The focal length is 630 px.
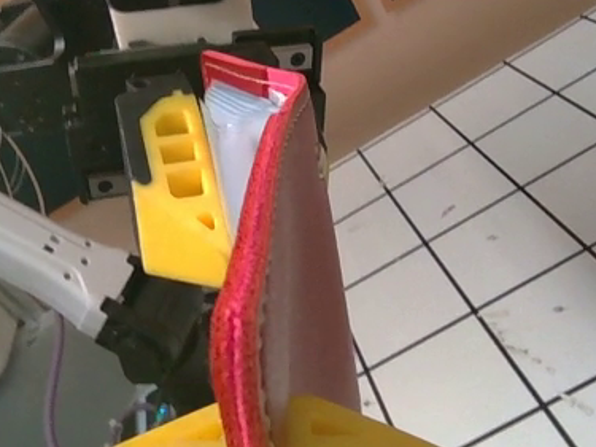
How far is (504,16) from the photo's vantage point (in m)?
0.802

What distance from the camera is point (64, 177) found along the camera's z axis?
30.98 inches

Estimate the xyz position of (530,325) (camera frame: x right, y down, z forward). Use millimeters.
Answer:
(173, 76, 485)

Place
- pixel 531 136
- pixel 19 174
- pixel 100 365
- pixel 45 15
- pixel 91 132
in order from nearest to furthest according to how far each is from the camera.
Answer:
pixel 91 132 < pixel 45 15 < pixel 531 136 < pixel 100 365 < pixel 19 174

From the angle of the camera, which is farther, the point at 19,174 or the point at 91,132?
the point at 19,174

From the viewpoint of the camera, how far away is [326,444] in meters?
0.075

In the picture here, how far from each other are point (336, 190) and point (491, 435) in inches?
13.98

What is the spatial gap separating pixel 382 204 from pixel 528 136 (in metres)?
0.160

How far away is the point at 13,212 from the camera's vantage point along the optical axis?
1.599 feet

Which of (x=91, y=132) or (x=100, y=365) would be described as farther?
(x=100, y=365)

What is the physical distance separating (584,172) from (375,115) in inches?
12.37

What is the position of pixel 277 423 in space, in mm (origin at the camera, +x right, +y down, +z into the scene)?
(-3, 25, 79)

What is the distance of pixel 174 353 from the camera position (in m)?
0.500

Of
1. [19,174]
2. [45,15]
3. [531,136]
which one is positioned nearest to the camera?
[45,15]

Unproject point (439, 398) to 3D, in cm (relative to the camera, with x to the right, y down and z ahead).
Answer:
(10.4, 12.9, 47.8)

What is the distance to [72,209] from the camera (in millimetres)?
812

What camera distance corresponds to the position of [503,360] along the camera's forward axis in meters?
0.475

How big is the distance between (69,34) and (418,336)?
1.191 ft

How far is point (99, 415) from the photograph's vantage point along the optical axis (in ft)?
2.135

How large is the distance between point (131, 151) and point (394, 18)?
25.61 inches

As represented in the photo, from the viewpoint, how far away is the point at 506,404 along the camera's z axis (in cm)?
45.0

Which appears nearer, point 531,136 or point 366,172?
point 531,136

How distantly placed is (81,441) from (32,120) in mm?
427
